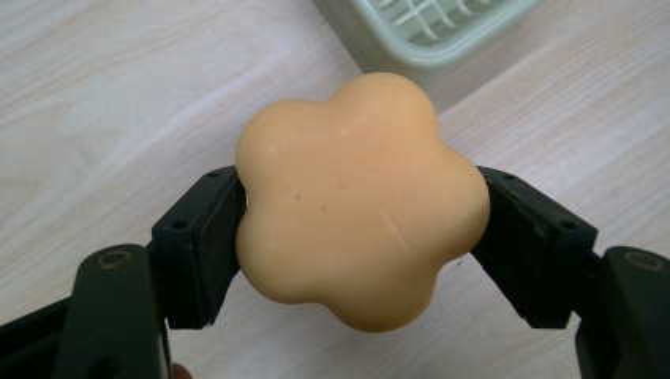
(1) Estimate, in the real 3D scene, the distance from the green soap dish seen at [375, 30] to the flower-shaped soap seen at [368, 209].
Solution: It comes to 76mm.
